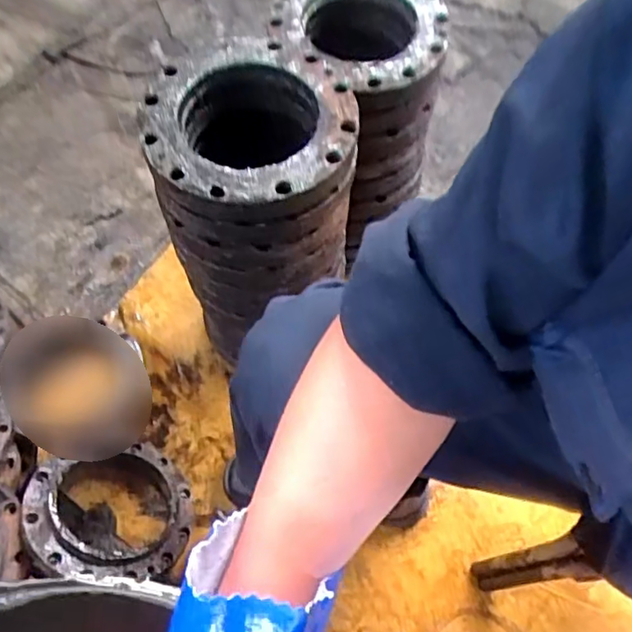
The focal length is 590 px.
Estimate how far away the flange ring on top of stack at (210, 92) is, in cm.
56.4
